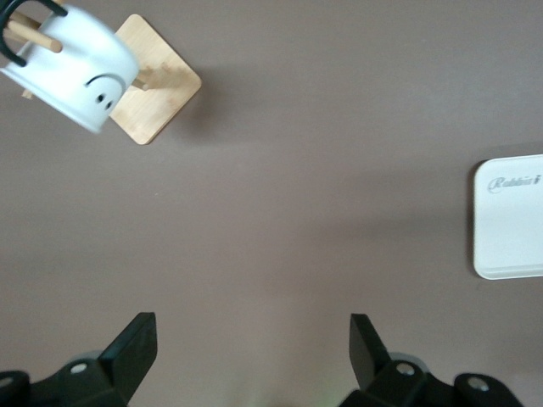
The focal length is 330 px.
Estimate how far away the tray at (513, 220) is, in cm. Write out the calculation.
Real size ≈ 22.0 cm
Opposite edges: (507, 158), (507, 278)
Size in pixels = 278 − 158 = 120 px
Depth = focal length × real size / size in pixels = 330 × 22.0 / 120 = 60.5 cm
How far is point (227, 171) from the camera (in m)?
0.60
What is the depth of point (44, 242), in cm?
63.7
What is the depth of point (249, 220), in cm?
61.0
